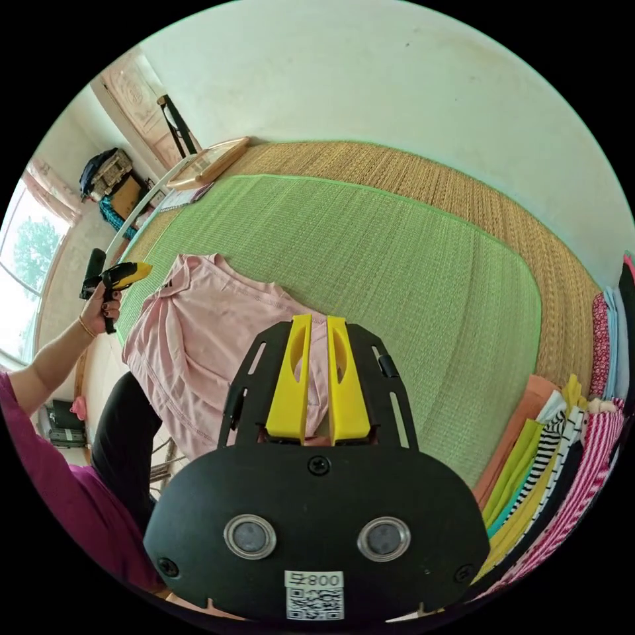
Operator: What's the z-distance of the green mat @ x=371, y=264 from the camera?
Robot: Roughly 42.3 centimeters
Operator: Are the camera and the spot at x=472, y=231 less than 90 centimeters apart?
Robot: Yes
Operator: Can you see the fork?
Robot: No
